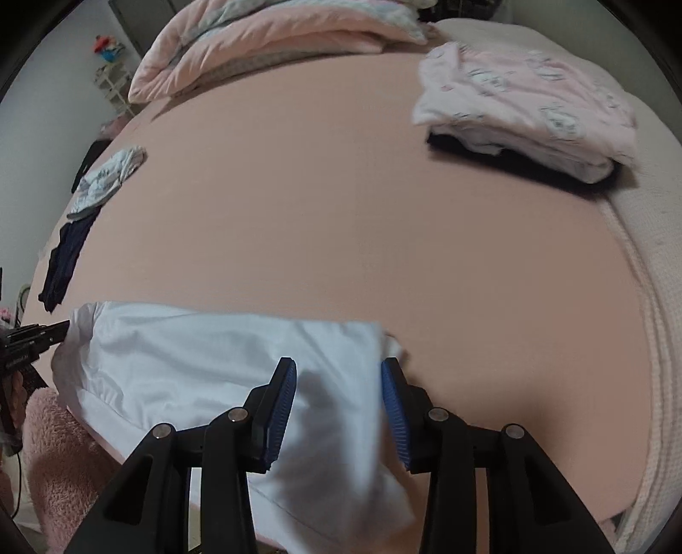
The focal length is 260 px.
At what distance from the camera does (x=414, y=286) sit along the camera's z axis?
0.18 meters

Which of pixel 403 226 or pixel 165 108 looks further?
pixel 165 108

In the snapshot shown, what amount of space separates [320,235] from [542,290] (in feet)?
0.59

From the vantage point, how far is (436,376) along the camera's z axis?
0.490 feet

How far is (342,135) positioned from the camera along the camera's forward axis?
0.877 ft

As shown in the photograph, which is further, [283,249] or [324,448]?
[283,249]

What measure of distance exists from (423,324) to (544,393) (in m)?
0.10

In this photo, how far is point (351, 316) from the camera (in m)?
0.18

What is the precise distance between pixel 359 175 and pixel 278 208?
0.271ft

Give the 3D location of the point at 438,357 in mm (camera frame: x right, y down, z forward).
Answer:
(61, 39, 154)

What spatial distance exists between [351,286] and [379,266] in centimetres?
2.5

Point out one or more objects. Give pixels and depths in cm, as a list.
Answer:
- bed [341, 213]: 21.6 cm
- white garment [205, 362]: 16.3 cm

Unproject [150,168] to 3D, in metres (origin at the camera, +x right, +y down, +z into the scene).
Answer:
(-0.391, -0.261, 0.388)

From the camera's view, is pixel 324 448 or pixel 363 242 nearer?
pixel 324 448

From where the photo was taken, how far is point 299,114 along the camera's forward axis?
1.033 ft

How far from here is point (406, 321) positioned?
0.17m

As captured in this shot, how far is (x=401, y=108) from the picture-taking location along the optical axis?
0.28 m

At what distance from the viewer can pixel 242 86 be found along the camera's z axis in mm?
465
